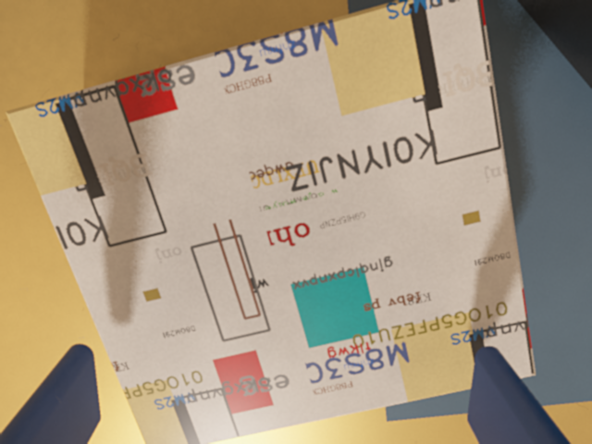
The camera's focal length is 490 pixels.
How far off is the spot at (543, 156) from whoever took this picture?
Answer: About 154mm
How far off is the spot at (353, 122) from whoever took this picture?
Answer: About 111mm
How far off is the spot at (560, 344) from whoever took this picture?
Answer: About 173mm
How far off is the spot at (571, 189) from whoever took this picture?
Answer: About 157mm
